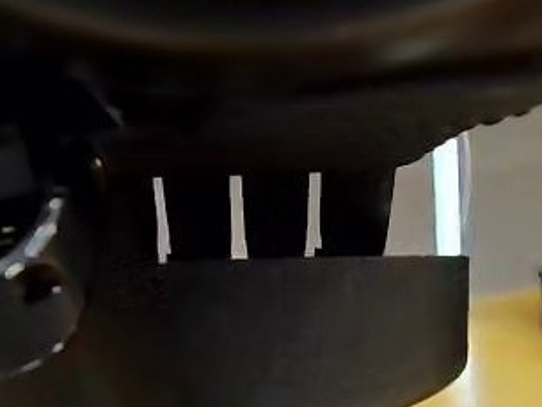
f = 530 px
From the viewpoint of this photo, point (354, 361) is 8 centimetres away.
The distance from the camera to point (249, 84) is 6 centimetres.
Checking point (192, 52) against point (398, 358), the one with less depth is point (192, 52).
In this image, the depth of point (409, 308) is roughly 9 centimetres.
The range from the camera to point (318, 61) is 6 centimetres.
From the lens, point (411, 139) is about 8 centimetres away.
